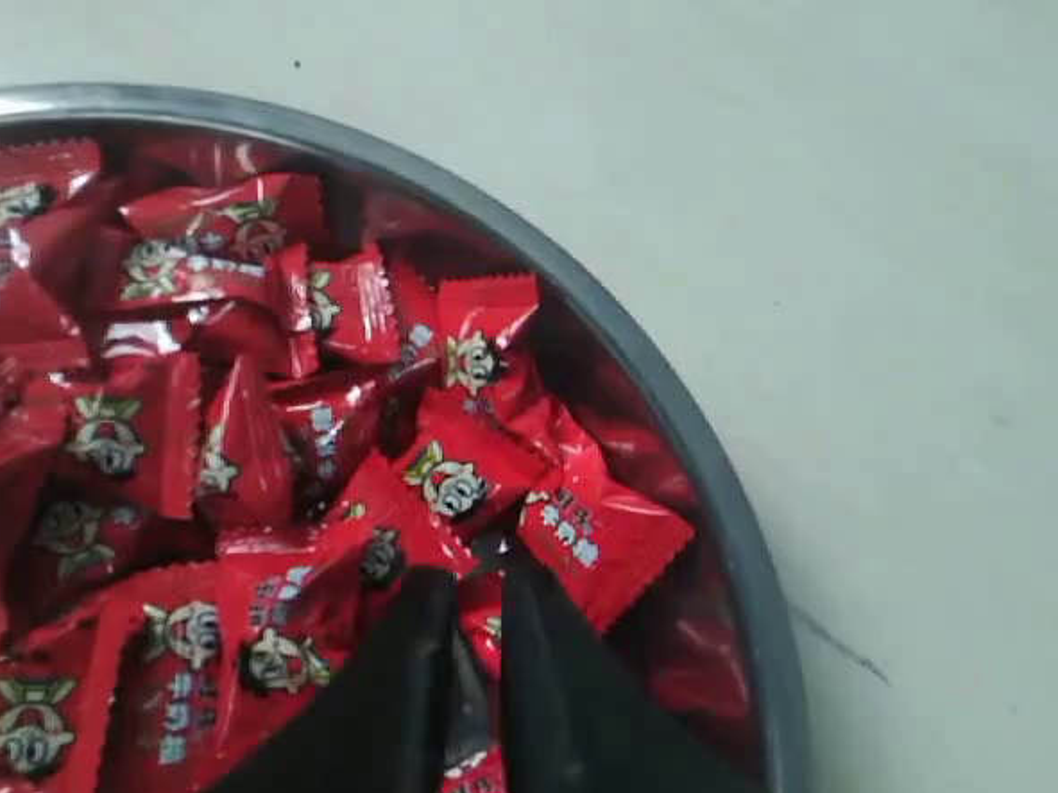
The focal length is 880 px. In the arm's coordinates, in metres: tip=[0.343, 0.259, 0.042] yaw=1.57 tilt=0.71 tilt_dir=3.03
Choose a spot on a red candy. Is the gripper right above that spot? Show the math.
Red candy: at (246, 466)
Spot straight below the gripper: (443, 653)
Offset right in the picture ≈ -0.038 m
Offset up in the picture ≈ 0.029 m
Picture right, in the arm's axes = (cos(yaw), sin(yaw)) = (cos(1.57), sin(1.57)) = (0.001, 1.000)
Picture up, in the arm's axes = (-sin(yaw), cos(yaw)) = (-1.000, 0.001)
Move = offset right · picture right + offset up · picture up = -0.038 · (0.001, 1.000) + 0.029 · (-1.000, 0.001) = (-0.029, -0.038) m
Target = tip + move = (0.343, 0.259) + (-0.029, -0.038) = (0.314, 0.221) m
Distance to move = √((-0.029)² + (-0.038)²) = 0.048 m
Lined up (within 0.02 m)? 0.048 ≥ 0.02, so no
